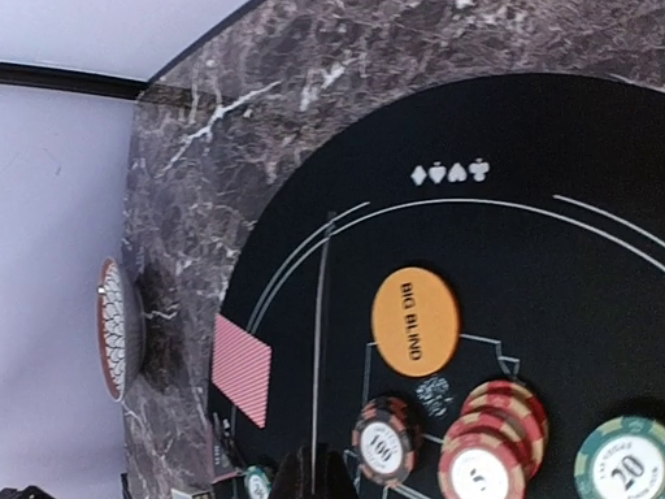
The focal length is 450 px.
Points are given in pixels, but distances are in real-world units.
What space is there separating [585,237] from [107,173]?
715mm

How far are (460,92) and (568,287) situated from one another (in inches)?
3.65

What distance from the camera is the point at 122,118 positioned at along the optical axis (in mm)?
674

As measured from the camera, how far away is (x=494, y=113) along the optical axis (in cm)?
16.6

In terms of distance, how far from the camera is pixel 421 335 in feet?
0.620

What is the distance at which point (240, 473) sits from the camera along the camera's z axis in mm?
318

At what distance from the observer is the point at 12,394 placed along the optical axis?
58.9 centimetres

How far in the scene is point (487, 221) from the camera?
0.169 meters

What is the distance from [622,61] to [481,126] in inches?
2.54

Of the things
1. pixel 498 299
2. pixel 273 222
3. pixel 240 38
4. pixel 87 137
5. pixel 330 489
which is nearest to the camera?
pixel 330 489

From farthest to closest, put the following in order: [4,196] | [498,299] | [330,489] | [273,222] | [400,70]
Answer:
[4,196] → [273,222] → [400,70] → [498,299] → [330,489]

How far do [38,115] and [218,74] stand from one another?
1.379ft

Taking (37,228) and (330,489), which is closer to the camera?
(330,489)

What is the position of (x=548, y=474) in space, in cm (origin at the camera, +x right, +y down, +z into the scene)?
(8.2, 8.5, 14.0)

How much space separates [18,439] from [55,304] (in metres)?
0.263

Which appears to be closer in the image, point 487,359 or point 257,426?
point 487,359

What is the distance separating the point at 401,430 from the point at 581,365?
8.5cm

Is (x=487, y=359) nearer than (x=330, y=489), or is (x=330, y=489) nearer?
(x=330, y=489)

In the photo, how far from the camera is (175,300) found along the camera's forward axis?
0.448m

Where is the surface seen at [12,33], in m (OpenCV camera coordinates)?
(-0.393, -0.268, 0.404)

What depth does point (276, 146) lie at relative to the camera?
298mm

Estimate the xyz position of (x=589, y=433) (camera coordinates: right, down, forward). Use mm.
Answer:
(91, 65, 130)

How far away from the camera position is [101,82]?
627mm
